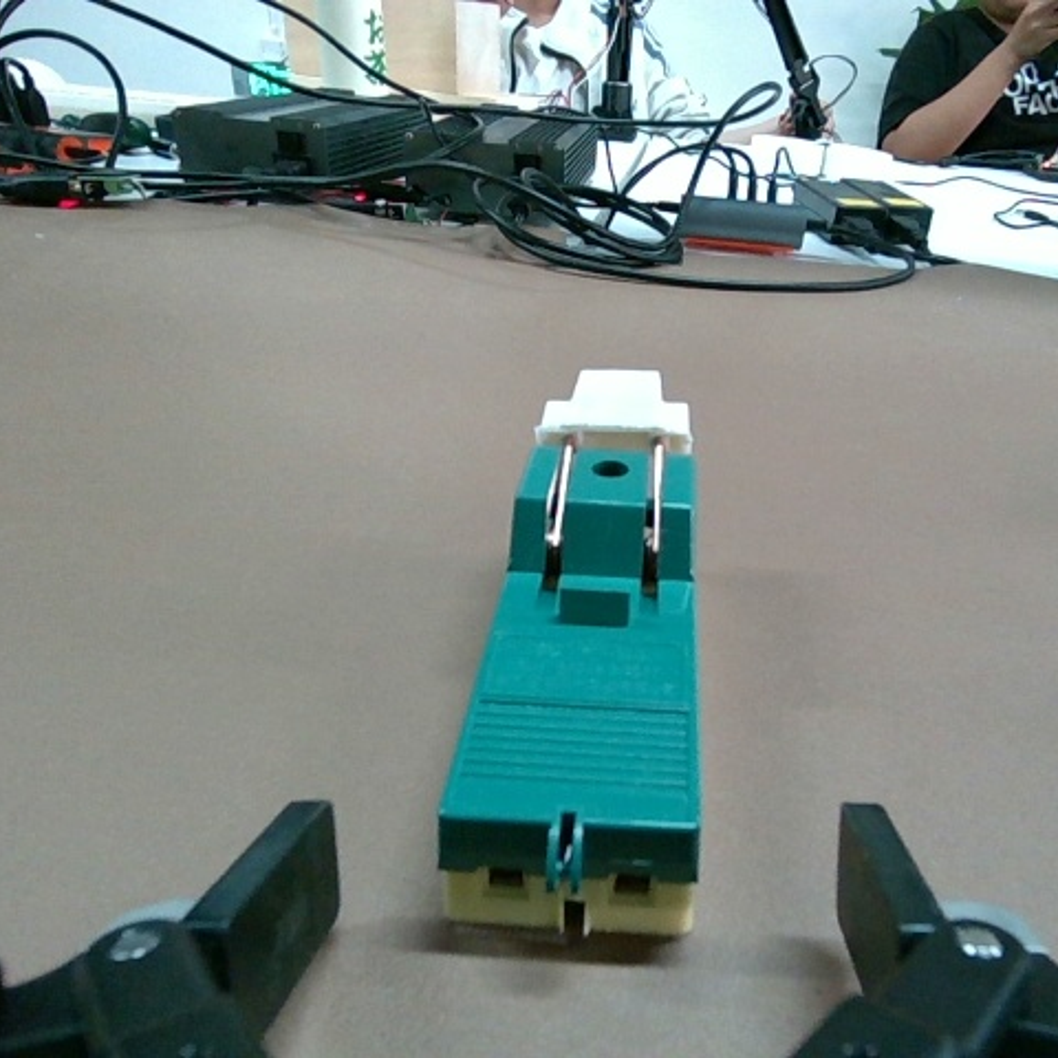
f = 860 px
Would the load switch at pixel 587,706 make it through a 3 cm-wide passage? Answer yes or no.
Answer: No.
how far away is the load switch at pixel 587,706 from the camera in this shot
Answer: Approx. 158 mm.
